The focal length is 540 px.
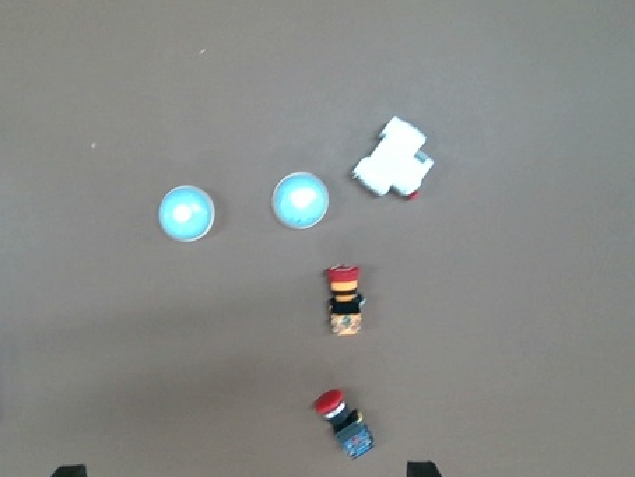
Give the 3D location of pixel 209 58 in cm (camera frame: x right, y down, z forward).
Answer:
(-12.5, -20.7, 62.9)

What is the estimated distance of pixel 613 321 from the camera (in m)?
0.66

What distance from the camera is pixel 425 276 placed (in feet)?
2.13

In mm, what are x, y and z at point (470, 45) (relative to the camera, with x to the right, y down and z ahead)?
(172, -217, 637)

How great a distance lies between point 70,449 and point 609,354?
674mm

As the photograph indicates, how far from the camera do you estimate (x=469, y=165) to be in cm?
64.4

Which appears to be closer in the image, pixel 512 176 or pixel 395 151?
pixel 395 151

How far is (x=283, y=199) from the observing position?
1.987ft

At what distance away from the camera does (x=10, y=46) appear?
621mm

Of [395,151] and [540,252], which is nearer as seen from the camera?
[395,151]

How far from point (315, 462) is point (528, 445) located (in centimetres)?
26.3

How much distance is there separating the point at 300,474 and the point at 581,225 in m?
0.45

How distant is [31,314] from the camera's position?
2.088 feet

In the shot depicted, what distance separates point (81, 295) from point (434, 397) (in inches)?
17.60

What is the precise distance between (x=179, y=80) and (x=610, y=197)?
0.52 m

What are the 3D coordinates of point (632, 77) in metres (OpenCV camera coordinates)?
(0.355, -0.180, 0.645)

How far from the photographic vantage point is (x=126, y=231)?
2.086ft

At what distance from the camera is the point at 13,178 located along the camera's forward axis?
0.63 m

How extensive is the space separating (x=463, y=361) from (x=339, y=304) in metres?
0.17

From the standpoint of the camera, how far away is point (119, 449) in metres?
0.65
